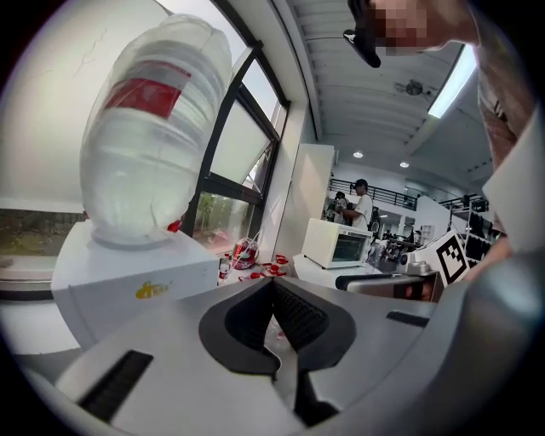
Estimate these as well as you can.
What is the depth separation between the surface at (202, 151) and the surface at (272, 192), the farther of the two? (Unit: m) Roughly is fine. Estimated 1.3 meters.
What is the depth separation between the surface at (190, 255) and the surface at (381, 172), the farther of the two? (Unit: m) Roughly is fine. Estimated 4.0 meters.
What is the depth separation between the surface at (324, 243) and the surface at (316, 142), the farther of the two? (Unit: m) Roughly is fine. Estimated 2.0 meters.
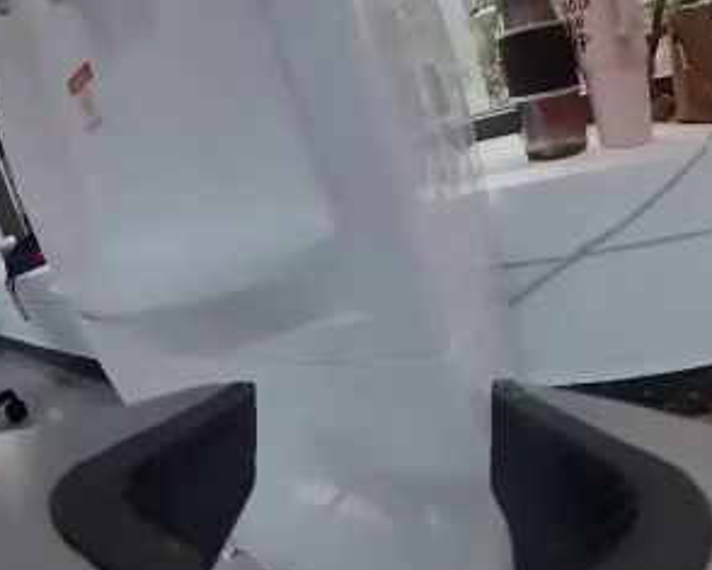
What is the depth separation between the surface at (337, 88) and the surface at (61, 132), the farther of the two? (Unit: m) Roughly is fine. Estimated 0.1 meters.
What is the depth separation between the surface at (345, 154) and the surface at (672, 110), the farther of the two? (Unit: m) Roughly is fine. Estimated 0.3 meters.
